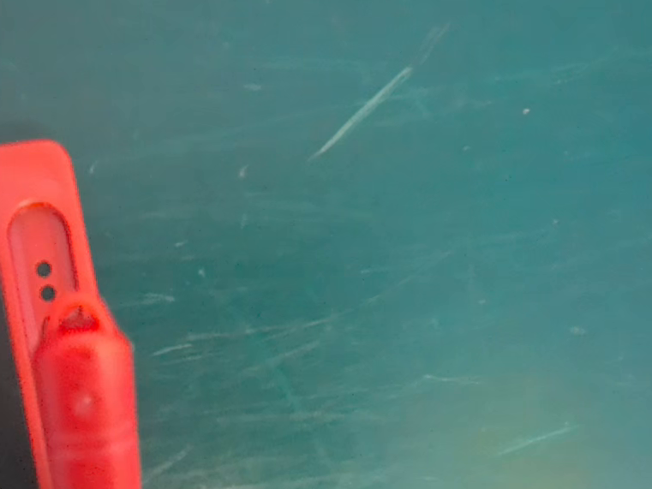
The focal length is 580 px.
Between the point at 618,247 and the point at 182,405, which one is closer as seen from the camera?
the point at 182,405

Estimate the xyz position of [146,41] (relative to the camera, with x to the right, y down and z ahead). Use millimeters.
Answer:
(-31, -33, 102)

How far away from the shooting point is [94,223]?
0.310 feet

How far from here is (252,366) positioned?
4.27 inches

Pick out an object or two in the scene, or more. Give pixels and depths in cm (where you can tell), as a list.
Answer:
- red stylus (92, 466)
- holder groove (41, 267): 8.9 cm

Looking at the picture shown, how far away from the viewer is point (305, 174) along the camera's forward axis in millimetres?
116

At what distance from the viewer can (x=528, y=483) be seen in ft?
0.453

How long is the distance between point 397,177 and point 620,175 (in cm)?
5.4

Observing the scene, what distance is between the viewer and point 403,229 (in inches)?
4.97

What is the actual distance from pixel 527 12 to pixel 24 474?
129 mm

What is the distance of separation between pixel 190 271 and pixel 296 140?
3.1cm

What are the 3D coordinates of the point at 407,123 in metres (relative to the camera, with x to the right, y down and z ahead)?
(0.014, -0.021, 0.127)

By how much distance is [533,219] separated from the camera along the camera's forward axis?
142mm

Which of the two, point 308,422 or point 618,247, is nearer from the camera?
point 308,422

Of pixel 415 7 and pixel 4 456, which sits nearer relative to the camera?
pixel 4 456

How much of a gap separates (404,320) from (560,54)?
0.061 metres

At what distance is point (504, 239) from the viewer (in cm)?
13.8

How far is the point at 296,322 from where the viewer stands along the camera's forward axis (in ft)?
0.373
